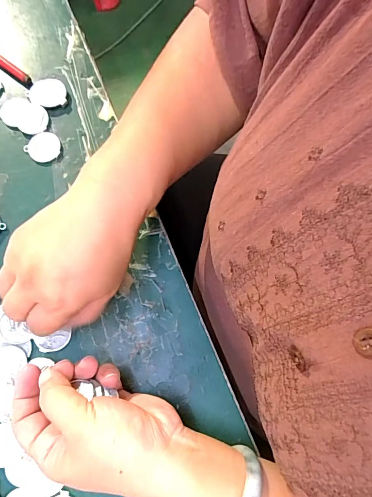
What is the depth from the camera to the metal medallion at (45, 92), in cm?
32.5
